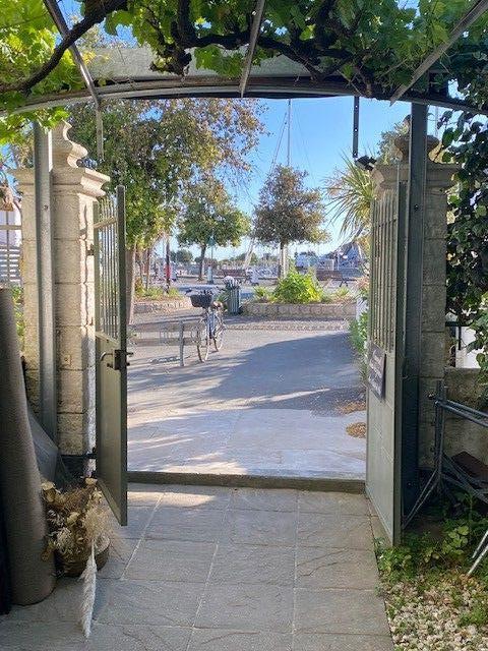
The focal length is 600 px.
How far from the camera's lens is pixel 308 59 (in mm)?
3029

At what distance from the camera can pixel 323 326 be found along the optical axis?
638 inches

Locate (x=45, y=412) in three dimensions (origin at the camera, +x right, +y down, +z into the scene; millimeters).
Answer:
(-1382, 604, 4180)

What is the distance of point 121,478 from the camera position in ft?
11.3

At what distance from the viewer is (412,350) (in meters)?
4.01

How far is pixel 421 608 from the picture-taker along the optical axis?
2.98 meters

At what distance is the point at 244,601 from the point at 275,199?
70.0ft

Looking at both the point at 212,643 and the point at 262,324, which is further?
the point at 262,324

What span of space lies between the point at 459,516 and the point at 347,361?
23.3 feet

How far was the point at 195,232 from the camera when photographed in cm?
2927

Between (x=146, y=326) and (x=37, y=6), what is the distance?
8777 millimetres

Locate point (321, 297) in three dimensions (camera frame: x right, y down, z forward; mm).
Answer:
(2468, -887, 19078)

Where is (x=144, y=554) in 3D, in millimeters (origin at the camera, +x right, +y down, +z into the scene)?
(-580, 1341, 3516)

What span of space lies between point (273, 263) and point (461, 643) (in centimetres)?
6044

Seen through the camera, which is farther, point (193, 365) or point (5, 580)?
point (193, 365)

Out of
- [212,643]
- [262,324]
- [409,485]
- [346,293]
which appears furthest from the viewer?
[346,293]

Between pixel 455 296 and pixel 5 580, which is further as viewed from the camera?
pixel 455 296

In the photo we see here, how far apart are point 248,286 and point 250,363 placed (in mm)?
26872

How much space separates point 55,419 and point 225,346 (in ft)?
28.8

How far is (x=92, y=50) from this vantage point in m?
3.78

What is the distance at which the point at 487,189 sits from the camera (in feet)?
12.4

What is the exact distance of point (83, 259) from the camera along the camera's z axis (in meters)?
4.23

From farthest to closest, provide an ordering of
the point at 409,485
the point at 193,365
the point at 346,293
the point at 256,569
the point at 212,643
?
the point at 346,293
the point at 193,365
the point at 409,485
the point at 256,569
the point at 212,643
